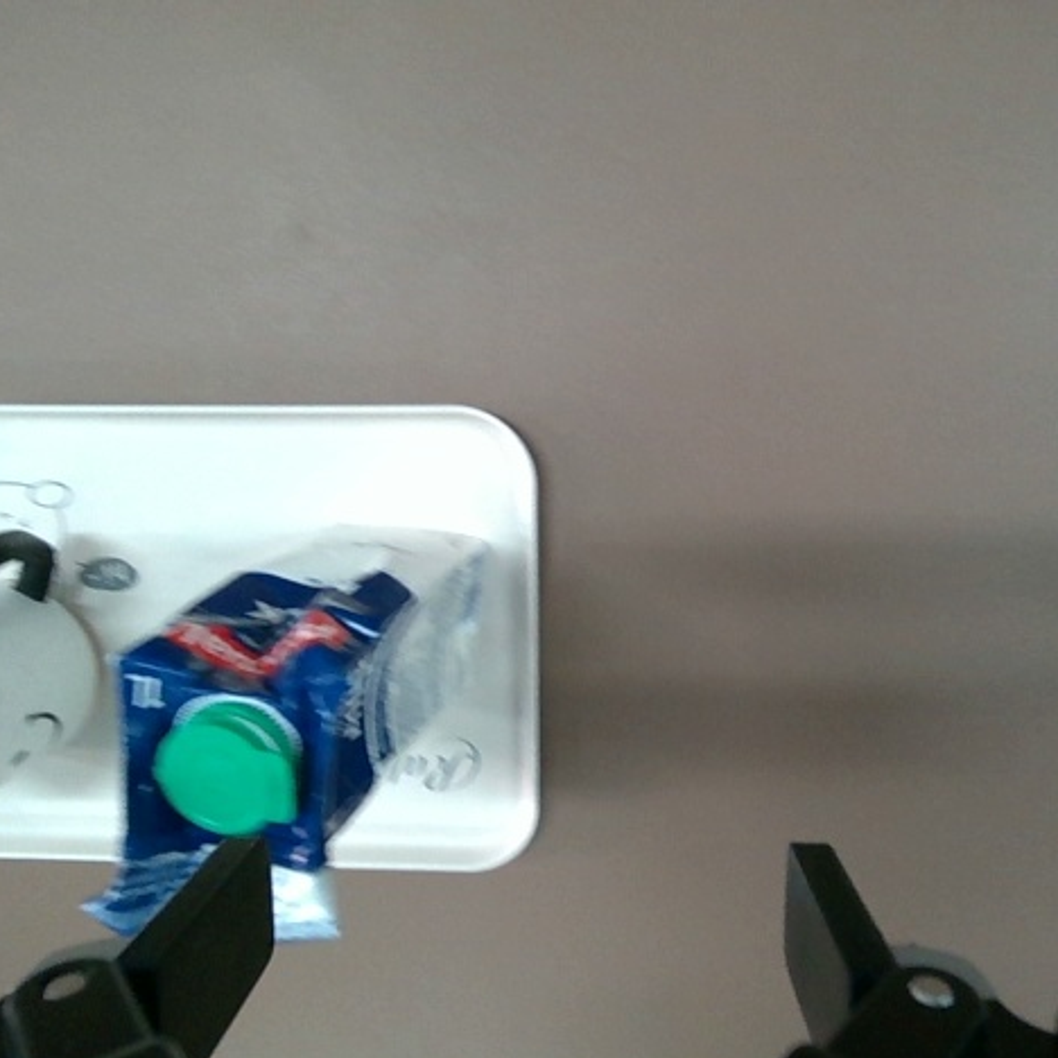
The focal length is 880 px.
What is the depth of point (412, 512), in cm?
39.5
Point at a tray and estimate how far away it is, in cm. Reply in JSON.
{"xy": [154, 498], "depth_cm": 39.9}
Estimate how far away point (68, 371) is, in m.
0.392
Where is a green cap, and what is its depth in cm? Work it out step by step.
Pixel: (224, 767)
Edges: (154, 761), (294, 770)
Apparent size = √((294 - 154)² + (770 - 761)²) = 140 px
True size ≈ 3.5 cm
Depth = focal length × true size / apparent size = 880 × 3.5 / 140 = 22.0 cm
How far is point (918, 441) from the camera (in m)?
0.385
